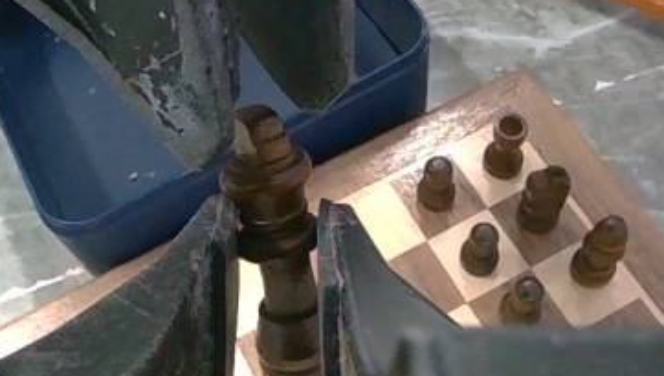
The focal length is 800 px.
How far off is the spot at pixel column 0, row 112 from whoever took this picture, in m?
The spot at pixel column 0, row 112 sits about 0.351 metres away.
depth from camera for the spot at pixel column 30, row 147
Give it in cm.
About 39.1 centimetres.
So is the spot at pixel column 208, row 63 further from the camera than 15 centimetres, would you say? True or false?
False.
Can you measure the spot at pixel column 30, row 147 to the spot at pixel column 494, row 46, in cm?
Around 24.0 centimetres.
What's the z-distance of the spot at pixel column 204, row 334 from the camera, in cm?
10.4 centimetres, roughly.
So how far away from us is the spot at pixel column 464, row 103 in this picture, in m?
About 0.365 metres.
